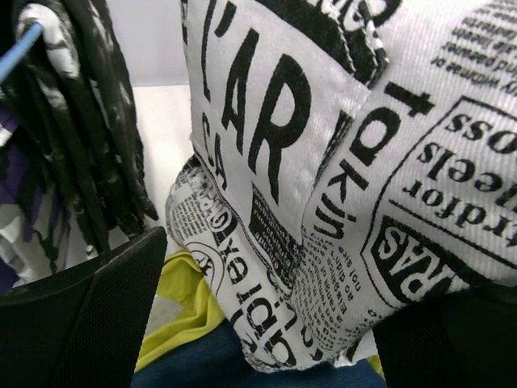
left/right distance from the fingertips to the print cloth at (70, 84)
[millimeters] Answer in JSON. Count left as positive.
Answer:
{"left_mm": 106}
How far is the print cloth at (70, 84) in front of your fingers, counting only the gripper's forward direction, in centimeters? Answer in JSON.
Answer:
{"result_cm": 8.1}
